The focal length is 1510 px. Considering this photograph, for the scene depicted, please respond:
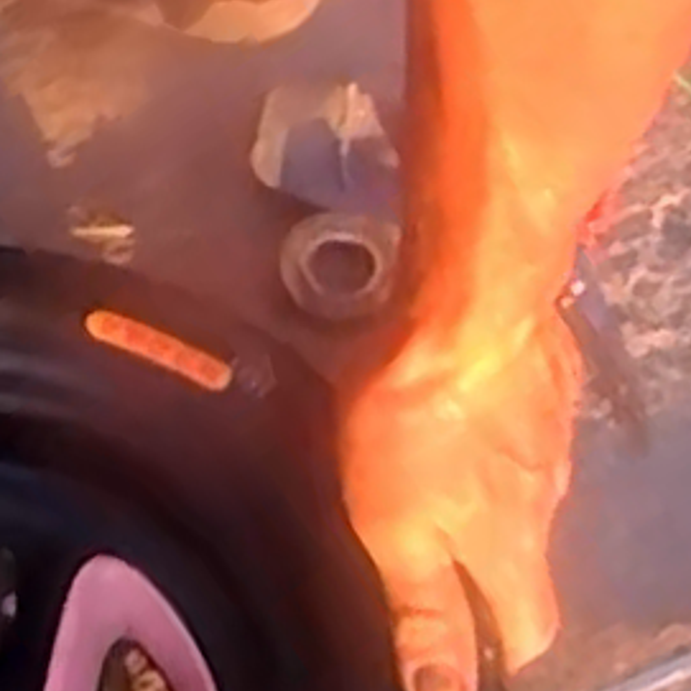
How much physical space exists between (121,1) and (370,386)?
0.37 meters

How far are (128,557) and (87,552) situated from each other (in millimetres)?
15

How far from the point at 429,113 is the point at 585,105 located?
4.6 centimetres

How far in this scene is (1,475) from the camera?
1.780 feet

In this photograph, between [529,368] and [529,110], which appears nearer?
[529,110]

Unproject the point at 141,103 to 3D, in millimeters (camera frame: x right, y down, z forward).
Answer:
(-101, -120, 735)

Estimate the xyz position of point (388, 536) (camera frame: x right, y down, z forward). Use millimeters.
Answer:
(13, 57, 471)

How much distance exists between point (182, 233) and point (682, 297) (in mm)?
239

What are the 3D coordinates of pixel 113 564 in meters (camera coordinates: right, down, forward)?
(-0.082, 0.076, 0.540)

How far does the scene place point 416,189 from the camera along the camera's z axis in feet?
1.37

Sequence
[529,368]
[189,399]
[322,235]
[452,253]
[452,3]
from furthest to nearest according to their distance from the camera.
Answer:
[322,235] > [189,399] > [529,368] > [452,253] > [452,3]

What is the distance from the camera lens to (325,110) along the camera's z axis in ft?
2.44

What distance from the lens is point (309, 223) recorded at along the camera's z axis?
697 millimetres

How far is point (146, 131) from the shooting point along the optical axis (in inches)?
28.67

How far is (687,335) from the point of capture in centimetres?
72.0

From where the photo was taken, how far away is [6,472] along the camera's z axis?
54.2 cm

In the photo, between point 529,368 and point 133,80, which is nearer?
point 529,368

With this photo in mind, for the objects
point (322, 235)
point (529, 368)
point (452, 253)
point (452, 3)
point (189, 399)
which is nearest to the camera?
point (452, 3)

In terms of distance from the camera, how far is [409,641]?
0.47m

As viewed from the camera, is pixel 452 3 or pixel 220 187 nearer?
pixel 452 3

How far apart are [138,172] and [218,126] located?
0.149 feet

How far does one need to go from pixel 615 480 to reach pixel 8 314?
0.28 m

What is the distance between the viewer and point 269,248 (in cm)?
69.4
